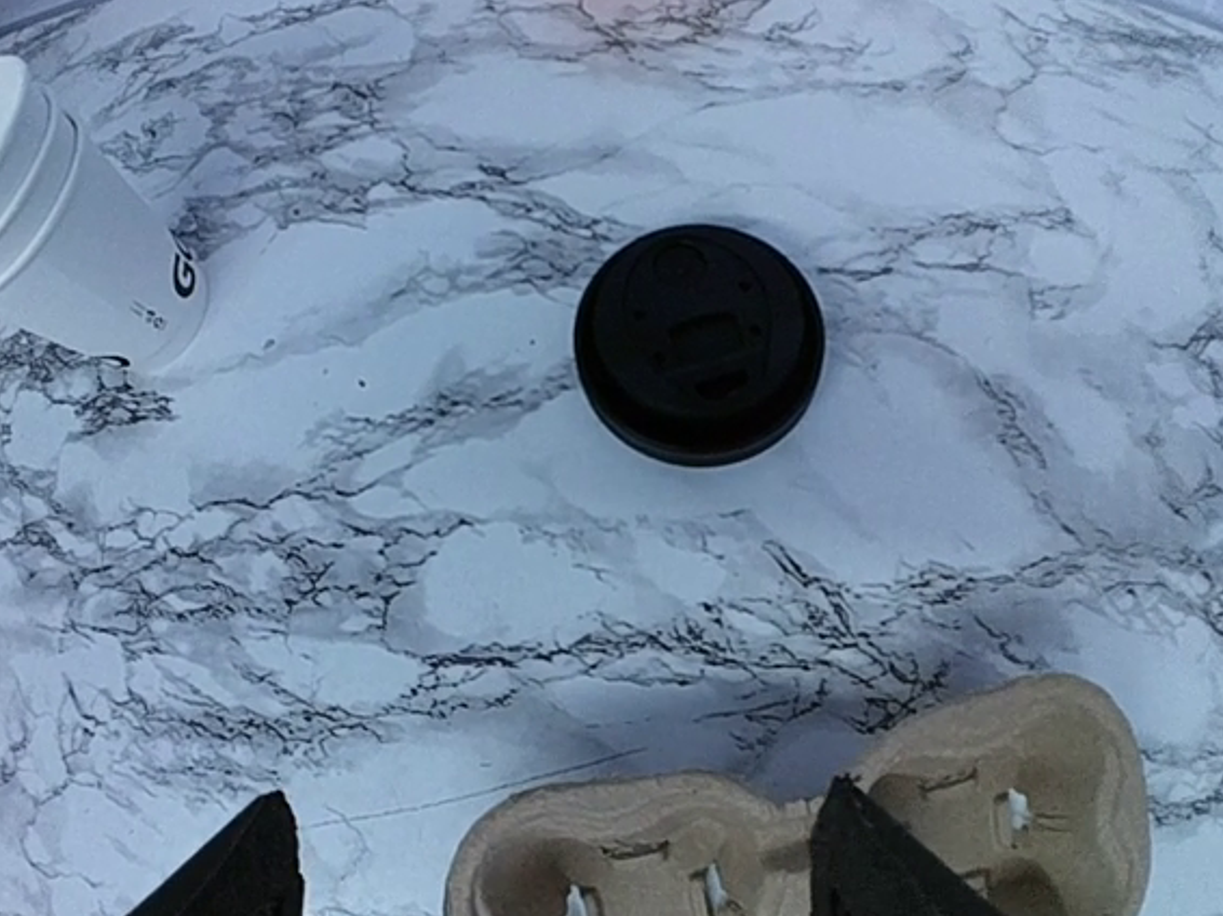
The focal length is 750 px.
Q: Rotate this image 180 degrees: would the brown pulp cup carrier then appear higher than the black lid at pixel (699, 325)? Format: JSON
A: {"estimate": "yes"}
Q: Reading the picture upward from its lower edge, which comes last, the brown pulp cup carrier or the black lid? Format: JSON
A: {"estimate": "the black lid"}
